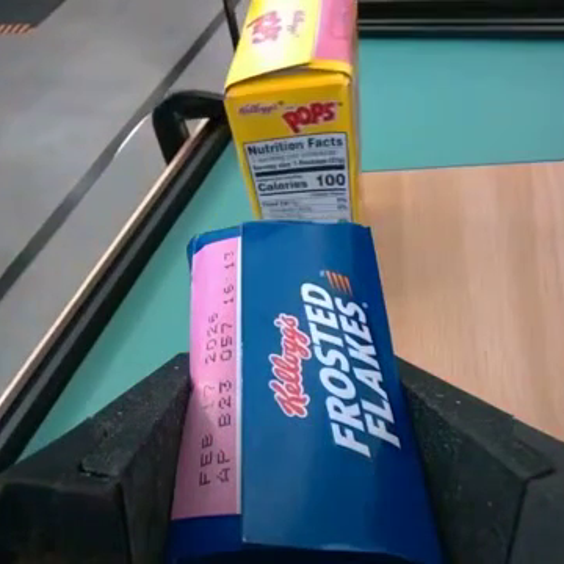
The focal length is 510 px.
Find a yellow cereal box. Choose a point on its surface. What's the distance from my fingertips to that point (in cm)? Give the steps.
Where the fingertips would meet: pixel (288, 376), depth ~ 11.0 cm
Yellow cereal box: pixel (290, 80), depth ~ 16.4 cm
Ahead = object depth - fingertip depth = 16.4 - 11.0 = 5.4 cm
Right of the fingertips ~ 0.6 cm
Down from the fingertips ~ -8.6 cm
Total distance = sqrt(ahead**2 + right**2 + down**2) = sqrt(5.4**2 + 0.6**2 + (-8.6)**2) = 10.2 cm
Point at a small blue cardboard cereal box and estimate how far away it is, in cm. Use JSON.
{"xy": [301, 486], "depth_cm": 7.9}
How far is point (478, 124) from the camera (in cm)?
36.6
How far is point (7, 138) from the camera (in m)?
2.27
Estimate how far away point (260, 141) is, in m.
0.18
